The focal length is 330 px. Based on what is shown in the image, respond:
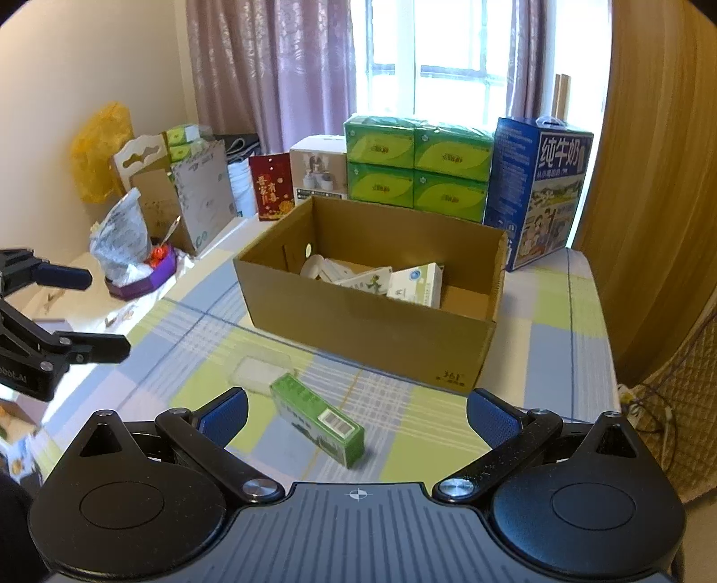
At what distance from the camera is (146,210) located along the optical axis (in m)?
1.148

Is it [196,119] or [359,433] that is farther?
[196,119]

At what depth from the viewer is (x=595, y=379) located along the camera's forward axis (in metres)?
0.399

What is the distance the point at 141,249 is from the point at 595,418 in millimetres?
1431

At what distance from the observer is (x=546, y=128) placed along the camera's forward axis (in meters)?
0.416

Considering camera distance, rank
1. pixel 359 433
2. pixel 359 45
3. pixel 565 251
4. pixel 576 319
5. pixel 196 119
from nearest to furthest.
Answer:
pixel 359 433 < pixel 576 319 < pixel 565 251 < pixel 359 45 < pixel 196 119

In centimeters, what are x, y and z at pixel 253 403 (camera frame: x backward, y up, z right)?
(-40.8, -12.1, -13.4)

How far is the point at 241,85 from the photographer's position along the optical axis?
57.07 inches

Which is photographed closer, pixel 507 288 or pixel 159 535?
pixel 159 535

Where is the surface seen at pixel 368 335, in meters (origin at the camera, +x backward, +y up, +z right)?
(-0.405, -0.031, 0.014)

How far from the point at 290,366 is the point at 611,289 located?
77.4 cm

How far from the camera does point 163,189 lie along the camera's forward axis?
3.555 ft

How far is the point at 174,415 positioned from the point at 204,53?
2.152 meters

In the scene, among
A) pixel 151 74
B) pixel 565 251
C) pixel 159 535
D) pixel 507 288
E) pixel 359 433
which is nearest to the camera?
pixel 159 535

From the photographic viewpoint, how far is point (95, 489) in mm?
44

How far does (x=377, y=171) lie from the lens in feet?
1.933

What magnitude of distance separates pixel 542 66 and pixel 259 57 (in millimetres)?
1309

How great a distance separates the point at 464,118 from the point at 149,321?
1583 millimetres

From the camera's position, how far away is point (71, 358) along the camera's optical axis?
128mm

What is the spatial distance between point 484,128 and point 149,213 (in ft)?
4.158

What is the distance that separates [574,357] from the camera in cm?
43.5

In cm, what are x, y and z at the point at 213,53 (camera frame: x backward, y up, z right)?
(-136.4, 145.7, -81.4)

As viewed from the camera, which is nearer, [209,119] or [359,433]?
[359,433]
